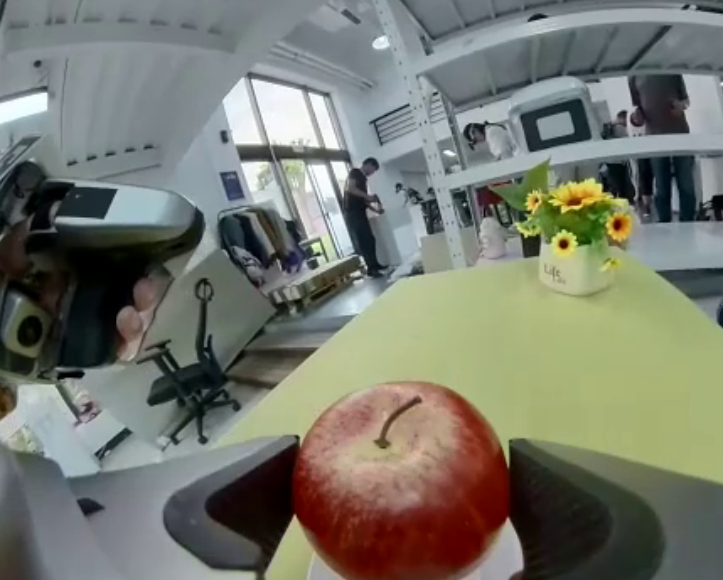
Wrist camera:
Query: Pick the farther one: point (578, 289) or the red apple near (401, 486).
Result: Point (578, 289).
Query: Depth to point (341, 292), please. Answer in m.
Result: About 3.321 meters.
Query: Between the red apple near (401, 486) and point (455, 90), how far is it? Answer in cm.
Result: About 141.3 centimeters.
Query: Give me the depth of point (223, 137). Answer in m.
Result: About 3.840 meters.
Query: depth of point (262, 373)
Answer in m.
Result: About 2.305 meters.
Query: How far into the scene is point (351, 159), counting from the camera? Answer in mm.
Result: About 6494 millimeters.
